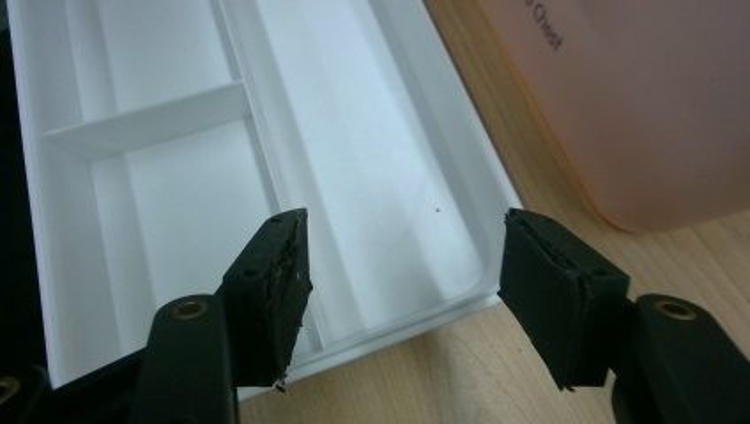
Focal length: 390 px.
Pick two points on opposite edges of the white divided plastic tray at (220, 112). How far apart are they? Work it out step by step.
Actual size ≈ 18.6 cm
Edge pixels: (31, 192), (508, 182)
Size in pixels = √((508 - 31)² + (192 - 182)²) = 477 px
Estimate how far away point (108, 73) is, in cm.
18.3
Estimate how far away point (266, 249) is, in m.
0.078
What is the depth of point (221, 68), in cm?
18.3
